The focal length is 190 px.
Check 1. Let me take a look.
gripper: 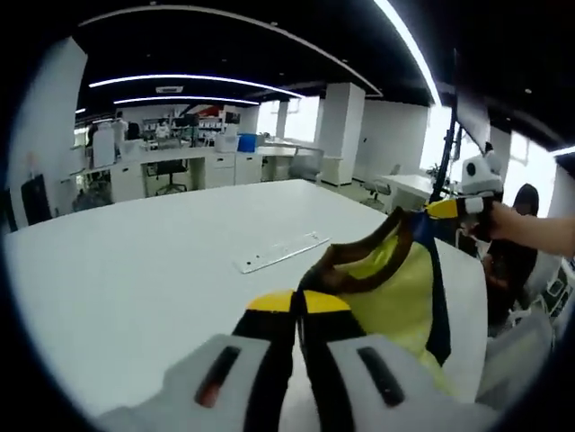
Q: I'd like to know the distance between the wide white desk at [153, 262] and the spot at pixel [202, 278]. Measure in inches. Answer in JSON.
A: {"answer_in": 5.7}
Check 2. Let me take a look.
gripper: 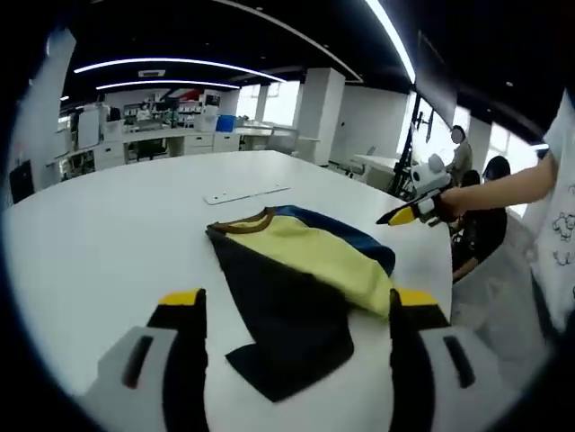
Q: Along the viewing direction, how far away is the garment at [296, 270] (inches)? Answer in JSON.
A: {"answer_in": 9.7}
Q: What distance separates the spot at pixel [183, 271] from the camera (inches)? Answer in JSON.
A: {"answer_in": 9.6}
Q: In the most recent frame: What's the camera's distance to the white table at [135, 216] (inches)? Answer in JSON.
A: {"answer_in": 12.9}
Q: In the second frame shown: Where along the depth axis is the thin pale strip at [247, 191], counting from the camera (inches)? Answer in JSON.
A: {"answer_in": 22.1}
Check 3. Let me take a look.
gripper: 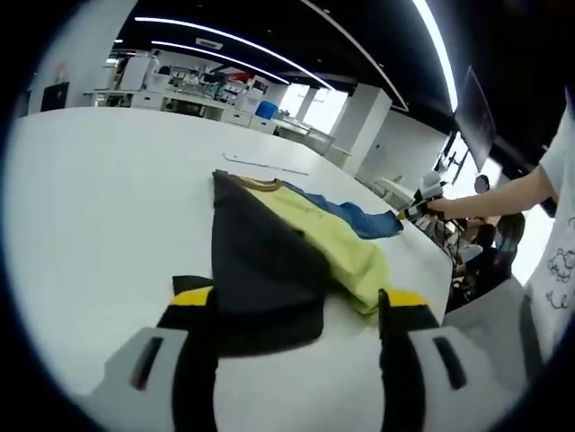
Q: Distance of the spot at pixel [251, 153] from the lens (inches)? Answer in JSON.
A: {"answer_in": 23.2}
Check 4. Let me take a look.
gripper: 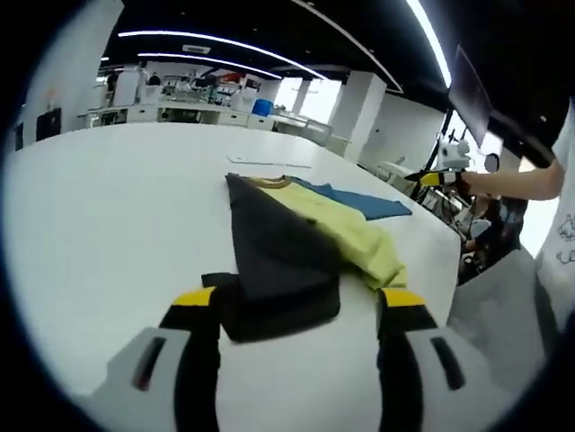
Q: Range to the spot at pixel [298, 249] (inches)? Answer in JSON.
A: {"answer_in": 8.7}
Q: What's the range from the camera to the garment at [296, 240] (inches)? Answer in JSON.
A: {"answer_in": 9.0}
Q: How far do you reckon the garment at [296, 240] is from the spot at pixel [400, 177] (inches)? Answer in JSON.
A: {"answer_in": 100.0}
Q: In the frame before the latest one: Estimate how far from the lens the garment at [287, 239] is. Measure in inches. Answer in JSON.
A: {"answer_in": 8.4}
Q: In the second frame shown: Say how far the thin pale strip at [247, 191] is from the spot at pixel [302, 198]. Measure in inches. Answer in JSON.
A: {"answer_in": 6.8}
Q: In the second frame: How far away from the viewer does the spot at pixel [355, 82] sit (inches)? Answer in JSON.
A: {"answer_in": 168.4}
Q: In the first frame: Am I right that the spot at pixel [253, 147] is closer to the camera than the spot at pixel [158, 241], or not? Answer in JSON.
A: {"answer": false}
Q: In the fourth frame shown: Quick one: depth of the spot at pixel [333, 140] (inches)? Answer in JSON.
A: {"answer_in": 147.1}
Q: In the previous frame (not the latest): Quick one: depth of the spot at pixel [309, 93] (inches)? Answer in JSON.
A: {"answer_in": 227.4}
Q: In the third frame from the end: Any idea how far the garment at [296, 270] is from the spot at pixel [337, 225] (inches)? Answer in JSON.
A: {"answer_in": 7.2}
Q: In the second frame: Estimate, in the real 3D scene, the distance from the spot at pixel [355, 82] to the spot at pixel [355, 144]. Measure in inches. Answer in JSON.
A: {"answer_in": 74.7}
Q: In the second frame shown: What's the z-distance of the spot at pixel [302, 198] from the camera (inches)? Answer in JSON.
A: {"answer_in": 23.5}
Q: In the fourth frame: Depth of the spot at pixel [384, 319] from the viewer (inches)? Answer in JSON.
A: {"answer_in": 3.1}
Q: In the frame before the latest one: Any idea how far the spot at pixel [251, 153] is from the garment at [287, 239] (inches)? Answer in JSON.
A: {"answer_in": 17.9}
